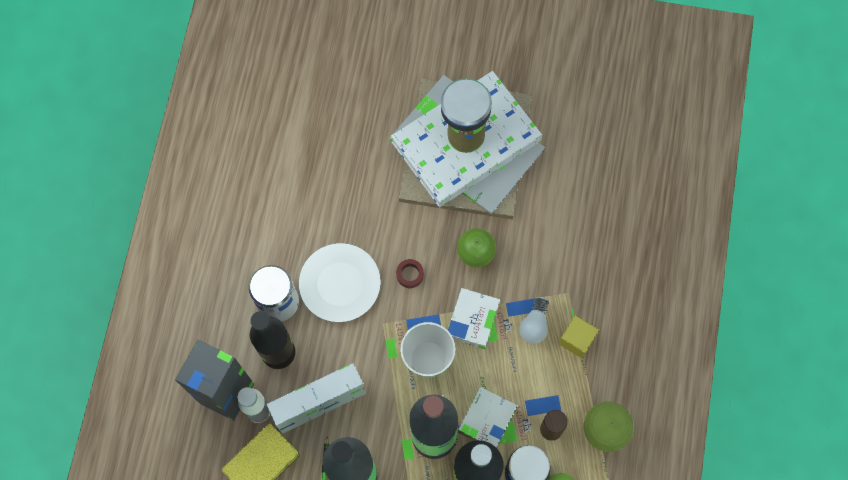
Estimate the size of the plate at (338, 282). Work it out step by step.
Real size ≈ 14.1 cm
Opposite edges: (299, 282), (379, 282)
Apparent size = 379 − 299 = 80 px
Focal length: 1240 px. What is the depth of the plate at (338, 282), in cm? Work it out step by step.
Depth = focal length × real size ÷ apparent size = 1240 × 14.1 ÷ 80 = 218.6 cm
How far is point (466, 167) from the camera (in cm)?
218.9
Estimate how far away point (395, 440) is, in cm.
210.5
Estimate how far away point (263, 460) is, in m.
2.07
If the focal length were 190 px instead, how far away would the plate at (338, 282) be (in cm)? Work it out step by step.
Depth = focal length × real size ÷ apparent size = 190 × 14.1 ÷ 80 = 33.5 cm
